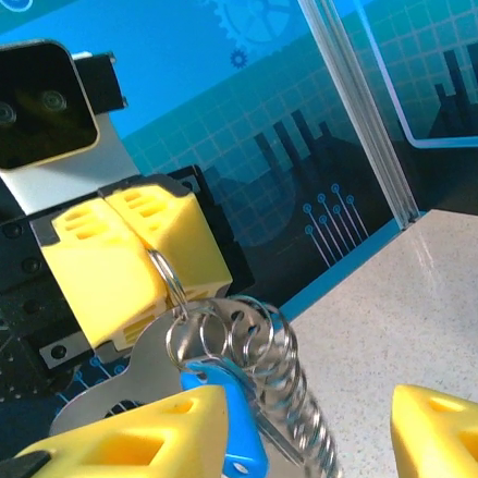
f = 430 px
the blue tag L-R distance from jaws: Left 1.9 centimetres
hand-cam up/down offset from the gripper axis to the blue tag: Down 4.8 centimetres
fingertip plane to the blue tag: 2.1 centimetres
